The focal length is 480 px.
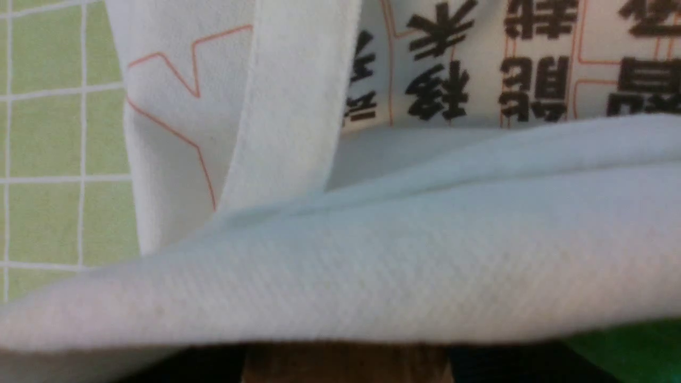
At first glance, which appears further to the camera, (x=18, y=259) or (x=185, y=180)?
(x=18, y=259)

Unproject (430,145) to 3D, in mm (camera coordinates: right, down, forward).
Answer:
(25, -15, 139)

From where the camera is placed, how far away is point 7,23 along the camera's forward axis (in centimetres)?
21.4

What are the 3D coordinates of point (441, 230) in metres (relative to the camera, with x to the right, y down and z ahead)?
(0.015, 0.005, 0.073)

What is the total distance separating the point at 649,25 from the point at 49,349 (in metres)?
0.158

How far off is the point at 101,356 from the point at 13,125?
182mm

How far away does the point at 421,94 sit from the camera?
15.1 cm

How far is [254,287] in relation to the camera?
0.071m

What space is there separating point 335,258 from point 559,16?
111mm

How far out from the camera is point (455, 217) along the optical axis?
7.4 cm

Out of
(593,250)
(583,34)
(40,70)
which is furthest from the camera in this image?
(40,70)

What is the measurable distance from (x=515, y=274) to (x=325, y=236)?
0.028 m

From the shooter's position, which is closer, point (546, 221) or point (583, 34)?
point (546, 221)

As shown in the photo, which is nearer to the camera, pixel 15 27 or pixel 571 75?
pixel 571 75

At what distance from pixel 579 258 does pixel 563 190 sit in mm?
12

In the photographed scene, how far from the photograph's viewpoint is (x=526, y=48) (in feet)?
0.464

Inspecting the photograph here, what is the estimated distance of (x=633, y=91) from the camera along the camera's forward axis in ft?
0.439

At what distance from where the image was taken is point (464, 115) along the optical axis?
0.486 ft

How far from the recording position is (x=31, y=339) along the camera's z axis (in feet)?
0.238

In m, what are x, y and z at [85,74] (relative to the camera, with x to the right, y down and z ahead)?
(-0.105, -0.051, 0.198)

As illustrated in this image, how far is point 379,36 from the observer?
148 millimetres

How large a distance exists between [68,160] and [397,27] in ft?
0.479

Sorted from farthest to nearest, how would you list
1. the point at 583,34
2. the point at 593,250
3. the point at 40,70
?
the point at 40,70 > the point at 583,34 > the point at 593,250
